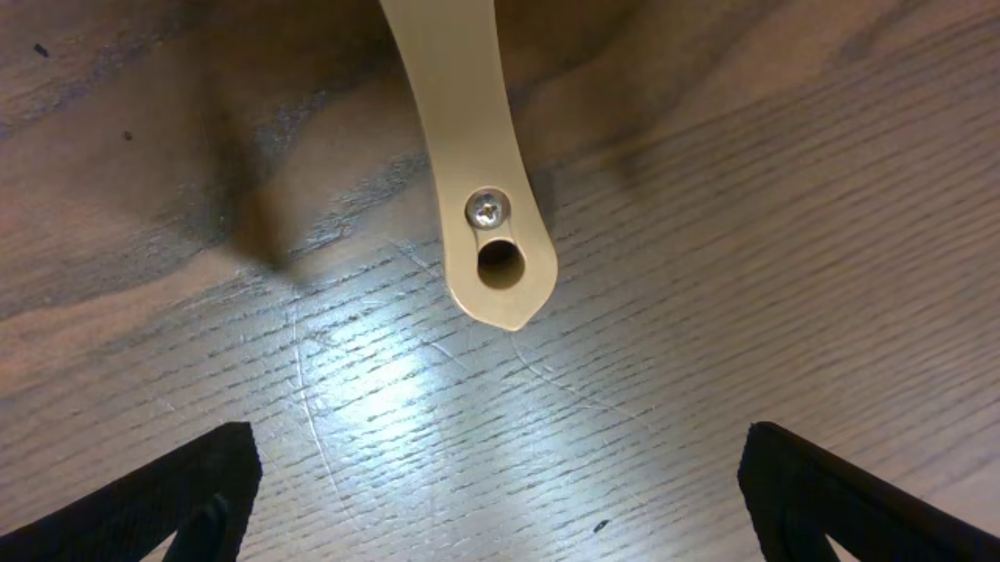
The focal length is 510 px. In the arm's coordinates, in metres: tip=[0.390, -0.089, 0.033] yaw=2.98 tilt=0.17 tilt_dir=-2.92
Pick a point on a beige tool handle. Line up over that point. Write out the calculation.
Beige tool handle: pixel (502, 267)
Spot straight below the gripper: (469, 350)
Gap right in the image ≈ 0.007 m
Gap up in the image ≈ 0.027 m
Image right, in the arm's axes = (cos(yaw), sin(yaw)) = (cos(2.98), sin(2.98)) = (-0.987, 0.161)
Image up, in the arm's axes = (-sin(yaw), cos(yaw)) = (-0.161, -0.987)
Move = gap right × image right + gap up × image up = 0.007 × (-0.987, 0.161) + 0.027 × (-0.161, -0.987) = (-0.011, -0.026) m
Target = tip + move = (0.390, -0.089) + (-0.011, -0.026) = (0.379, -0.115) m
Length of the move = √((-0.011)² + (-0.026)²) = 0.028 m
Lined up already (within 0.02 m)? 0.028 ≥ 0.02, so no
